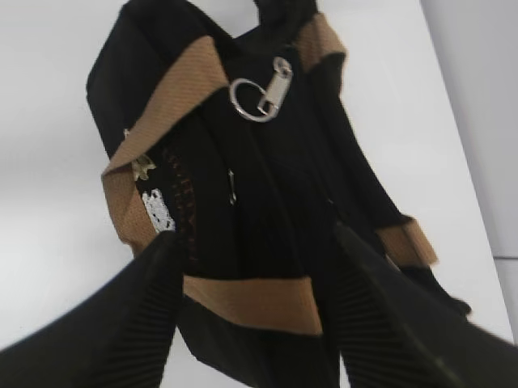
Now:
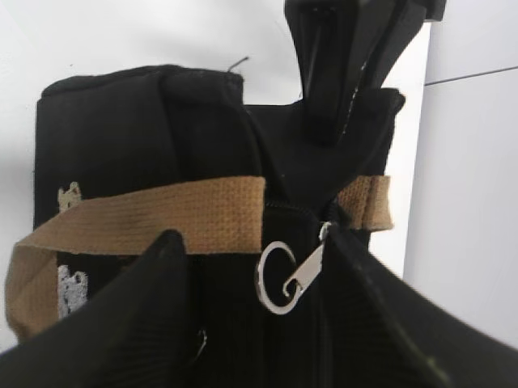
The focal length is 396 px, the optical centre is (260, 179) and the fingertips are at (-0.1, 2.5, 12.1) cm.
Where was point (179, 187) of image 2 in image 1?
[168, 74]
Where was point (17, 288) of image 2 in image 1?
[121, 219]
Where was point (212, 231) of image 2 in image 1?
[194, 86]
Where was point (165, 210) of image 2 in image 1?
[167, 94]
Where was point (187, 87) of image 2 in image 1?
[141, 2]
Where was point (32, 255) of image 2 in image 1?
[118, 186]
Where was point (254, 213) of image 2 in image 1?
[212, 60]
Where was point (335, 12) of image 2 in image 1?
out of view
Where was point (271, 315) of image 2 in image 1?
[254, 122]
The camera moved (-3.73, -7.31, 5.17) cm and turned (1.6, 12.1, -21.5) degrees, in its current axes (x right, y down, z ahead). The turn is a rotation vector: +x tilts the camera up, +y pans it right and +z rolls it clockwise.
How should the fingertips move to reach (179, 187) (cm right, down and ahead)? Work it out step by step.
Same point in image 1: (168, 74)
Lens distortion: small
With the camera's turn undone = (168, 74) rotated by (-1.6, -12.1, 21.5) degrees = (124, 36)
Shift in y = 36 - 187 = -151 px
Pixels from centre = 36 - 179 = -143 px
Depth = (focal length * move down - pixels from centre * move ahead) / shift = (396 * (-7.31) - (-143) * 5.17) / (-151) = (-2894.76 - (-739.31)) / (-151) = -2155.45 / (-151) = 14.3 cm
Right of the camera = (x - centre x) * depth / focal length = (179 - 260) * 14.3 / 396 = -2.9 cm
Down from the camera = (y - centre y) * depth / focal length = (187 - 179) * 14.3 / 396 = 0.3 cm
Offset = (right, down, depth) - fingertips = (-2.9, 0.3, 14.3) - (-0.1, 2.5, 12.1) = (-2.8, -2.2, 2.2) cm
Between the fingers? no
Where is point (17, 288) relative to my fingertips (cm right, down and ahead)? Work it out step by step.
Same point in image 1: (121, 219)
Lens distortion: small
With the camera's turn undone = (121, 219) rotated by (-1.6, -12.1, 21.5) degrees = (12, 158)
Shift in y = 158 - 288 = -130 px
Pixels from centre = 158 - 179 = -21 px
Depth = (focal length * move down - pixels from centre * move ahead) / shift = (396 * (-7.31) - (-21) * 5.17) / (-130) = (-2894.76 - (-108.57)) / (-130) = -2786.19 / (-130) = 21.4 cm
Right of the camera = (x - centre x) * depth / focal length = (17 - 260) * 21.4 / 396 = -13.1 cm
Down from the camera = (y - centre y) * depth / focal length = (288 - 179) * 21.4 / 396 = 5.9 cm
Offset = (right, down, depth) - fingertips = (-13.1, 5.9, 21.4) - (-0.1, 2.5, 12.1) = (-13.0, 3.4, 9.3) cm
Between the fingers? no
